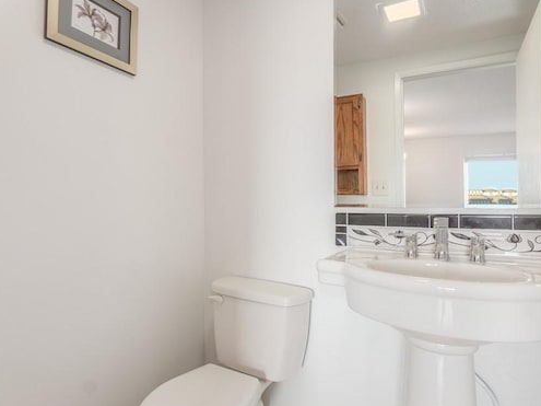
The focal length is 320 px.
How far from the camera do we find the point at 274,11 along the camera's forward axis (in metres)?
1.44

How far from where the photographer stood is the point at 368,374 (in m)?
1.22

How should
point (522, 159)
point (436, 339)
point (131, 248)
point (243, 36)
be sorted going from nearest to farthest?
point (436, 339) < point (522, 159) < point (131, 248) < point (243, 36)

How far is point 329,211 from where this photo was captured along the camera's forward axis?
1314mm

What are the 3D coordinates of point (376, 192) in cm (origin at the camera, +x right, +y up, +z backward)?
(42, 4, -127)

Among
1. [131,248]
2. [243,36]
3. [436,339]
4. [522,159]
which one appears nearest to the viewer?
[436,339]

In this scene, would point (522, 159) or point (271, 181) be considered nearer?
point (522, 159)

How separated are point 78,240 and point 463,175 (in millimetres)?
1334

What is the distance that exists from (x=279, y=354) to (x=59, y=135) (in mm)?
1076

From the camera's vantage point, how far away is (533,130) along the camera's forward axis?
106 cm

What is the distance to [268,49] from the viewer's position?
1457 millimetres

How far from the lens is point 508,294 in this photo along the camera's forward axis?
2.28ft

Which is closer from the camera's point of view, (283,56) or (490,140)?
(490,140)

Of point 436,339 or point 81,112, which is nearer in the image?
point 436,339

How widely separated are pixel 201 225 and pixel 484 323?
1235mm

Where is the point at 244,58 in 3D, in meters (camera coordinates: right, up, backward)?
(-0.12, 0.67, -1.52)

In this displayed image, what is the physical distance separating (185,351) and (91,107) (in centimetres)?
111

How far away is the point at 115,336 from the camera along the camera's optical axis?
120 cm

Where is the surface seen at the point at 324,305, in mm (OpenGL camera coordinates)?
(220, -422, -1309)

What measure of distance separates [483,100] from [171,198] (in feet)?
4.17

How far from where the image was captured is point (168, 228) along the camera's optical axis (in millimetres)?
1435

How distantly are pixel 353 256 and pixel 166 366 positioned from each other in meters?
0.95

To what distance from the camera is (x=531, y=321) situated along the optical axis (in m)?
0.70
